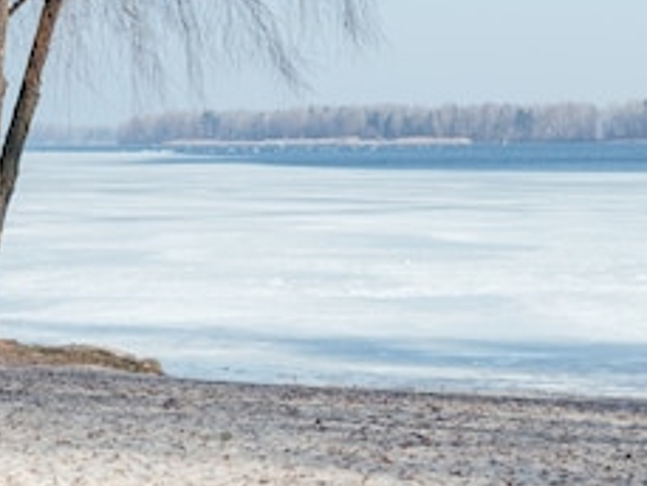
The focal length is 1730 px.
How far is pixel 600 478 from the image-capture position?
341 inches

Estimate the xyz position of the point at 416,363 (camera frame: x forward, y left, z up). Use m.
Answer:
(17.09, -0.92, -1.18)

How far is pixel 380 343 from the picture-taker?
18.5 meters

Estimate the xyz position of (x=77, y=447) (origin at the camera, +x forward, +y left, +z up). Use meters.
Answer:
(9.60, 1.32, -1.10)

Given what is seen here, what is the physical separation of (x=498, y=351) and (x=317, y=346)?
6.32ft

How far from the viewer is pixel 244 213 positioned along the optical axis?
141 ft

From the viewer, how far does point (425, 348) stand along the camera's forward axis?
18.1m

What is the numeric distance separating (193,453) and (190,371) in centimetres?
719

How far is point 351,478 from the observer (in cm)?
870

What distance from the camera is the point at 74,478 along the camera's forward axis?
342 inches

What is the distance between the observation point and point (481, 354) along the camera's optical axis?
57.8 ft

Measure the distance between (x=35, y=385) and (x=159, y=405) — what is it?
1.47 metres

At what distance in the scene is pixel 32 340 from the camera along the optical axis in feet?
63.9

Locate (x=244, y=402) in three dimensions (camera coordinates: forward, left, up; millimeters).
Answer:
(11876, 528, -1075)

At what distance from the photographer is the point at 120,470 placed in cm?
892

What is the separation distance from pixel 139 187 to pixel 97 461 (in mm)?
52030

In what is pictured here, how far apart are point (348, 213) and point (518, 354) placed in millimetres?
25732
